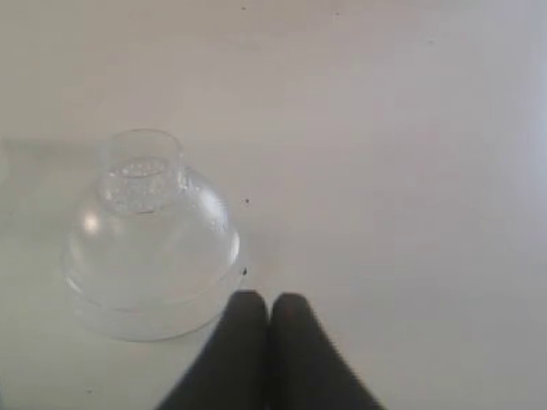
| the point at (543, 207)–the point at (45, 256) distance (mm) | 287 |
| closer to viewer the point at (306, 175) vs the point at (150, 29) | point at (306, 175) |
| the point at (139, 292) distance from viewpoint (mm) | 321 |
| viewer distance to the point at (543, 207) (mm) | 409 |
